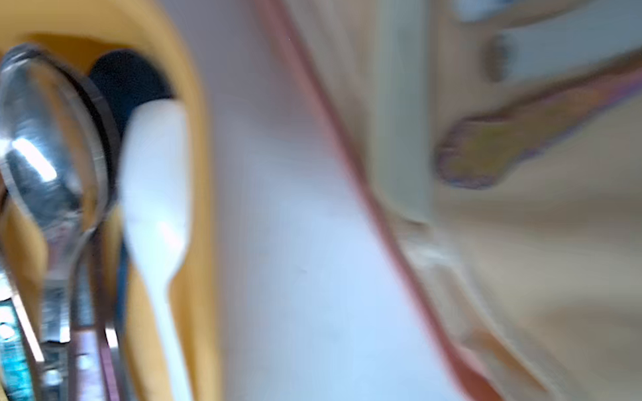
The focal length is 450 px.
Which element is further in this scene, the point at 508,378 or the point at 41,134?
the point at 508,378

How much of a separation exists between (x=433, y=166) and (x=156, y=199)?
0.107 meters

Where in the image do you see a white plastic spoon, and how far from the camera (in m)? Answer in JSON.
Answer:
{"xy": [154, 182], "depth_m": 0.132}

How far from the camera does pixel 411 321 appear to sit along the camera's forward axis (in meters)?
0.197

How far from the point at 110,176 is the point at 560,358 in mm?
175

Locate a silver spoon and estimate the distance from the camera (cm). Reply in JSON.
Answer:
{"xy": [46, 141], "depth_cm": 12.8}

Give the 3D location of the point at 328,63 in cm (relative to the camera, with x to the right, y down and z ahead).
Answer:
(0.1, -4.9, 18.2)

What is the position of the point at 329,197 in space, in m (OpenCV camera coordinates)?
(0.002, -0.001, 0.187)

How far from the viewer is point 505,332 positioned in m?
0.192

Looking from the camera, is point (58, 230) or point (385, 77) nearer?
point (58, 230)

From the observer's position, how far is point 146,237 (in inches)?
5.33

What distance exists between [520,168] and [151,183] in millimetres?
135

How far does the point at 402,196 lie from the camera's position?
18.6 cm

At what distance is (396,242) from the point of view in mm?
193

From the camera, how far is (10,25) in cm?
13.0

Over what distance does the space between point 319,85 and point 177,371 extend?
11.4 cm

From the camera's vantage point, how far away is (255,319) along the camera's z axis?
0.185 metres

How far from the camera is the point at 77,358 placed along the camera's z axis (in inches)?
5.73

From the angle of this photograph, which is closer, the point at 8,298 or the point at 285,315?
the point at 8,298
